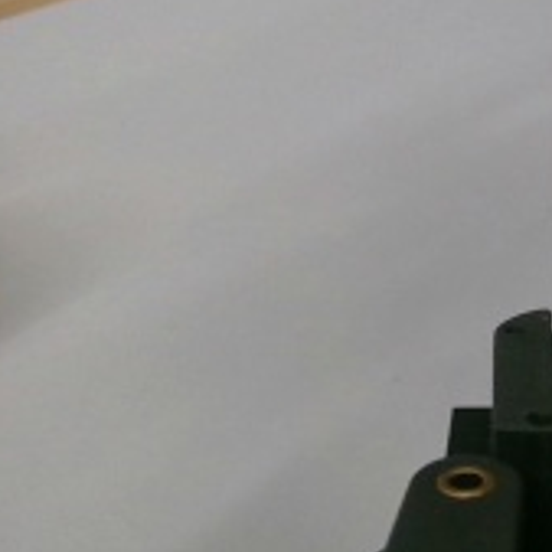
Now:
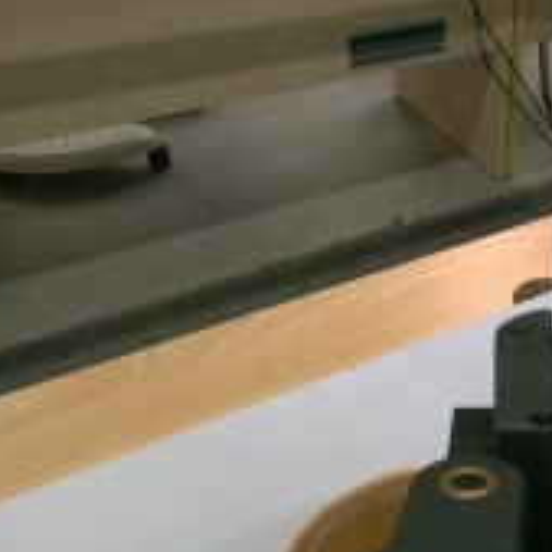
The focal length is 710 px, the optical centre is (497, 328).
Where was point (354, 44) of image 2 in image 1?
out of view
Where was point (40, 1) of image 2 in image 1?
out of view
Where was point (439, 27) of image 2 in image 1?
out of view
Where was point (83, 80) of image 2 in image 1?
out of view
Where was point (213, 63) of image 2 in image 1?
out of view
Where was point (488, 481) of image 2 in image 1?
on the gripper
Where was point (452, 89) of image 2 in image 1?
out of view
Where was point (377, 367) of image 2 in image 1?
out of view
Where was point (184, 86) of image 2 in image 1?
out of view
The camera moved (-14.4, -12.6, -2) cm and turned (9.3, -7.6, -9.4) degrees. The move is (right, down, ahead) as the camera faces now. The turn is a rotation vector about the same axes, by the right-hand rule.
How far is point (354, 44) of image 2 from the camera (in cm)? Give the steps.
Same point in image 1: out of view, so can't triangulate
Depth ~ 139.1 cm
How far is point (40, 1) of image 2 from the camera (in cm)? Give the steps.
Same point in image 1: out of view, so can't triangulate
Depth ~ 107.0 cm
